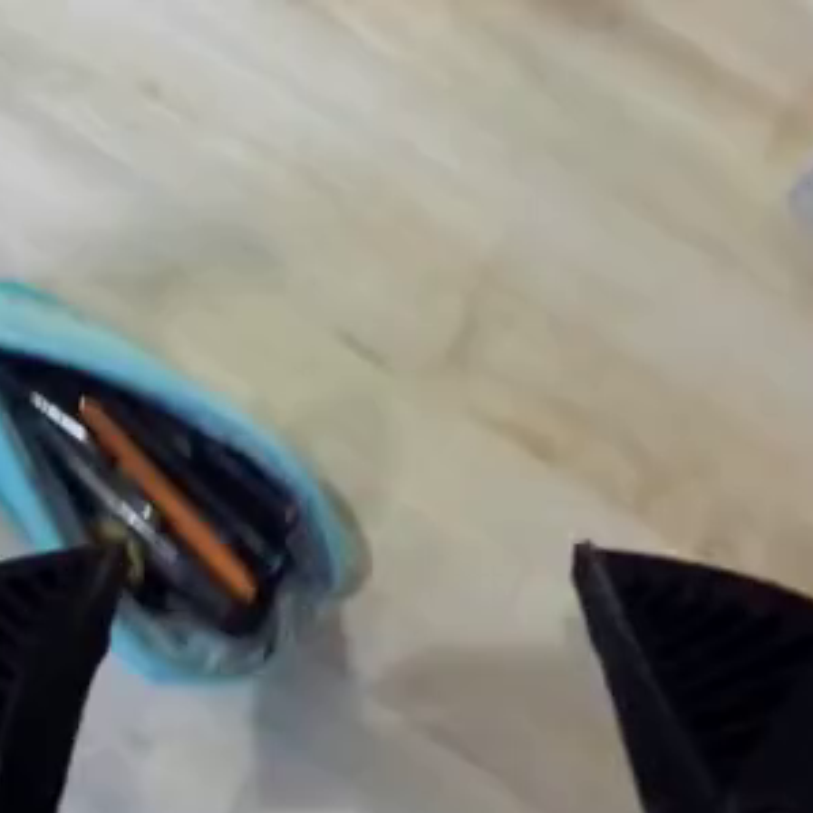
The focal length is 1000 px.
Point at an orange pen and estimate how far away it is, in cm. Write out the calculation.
Position in the image: (199, 539)
Edges: (80, 404), (254, 598)
Size in pixels = √((254 - 80)² + (598 - 404)²) = 261 px
Actual size ≈ 11.4 cm
Distance from the camera = focal length × actual size / size in pixels = 1000 × 11.4 / 261 = 43.7 cm
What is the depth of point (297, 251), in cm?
48.7
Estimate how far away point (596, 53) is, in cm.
50.2
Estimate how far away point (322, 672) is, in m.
0.45
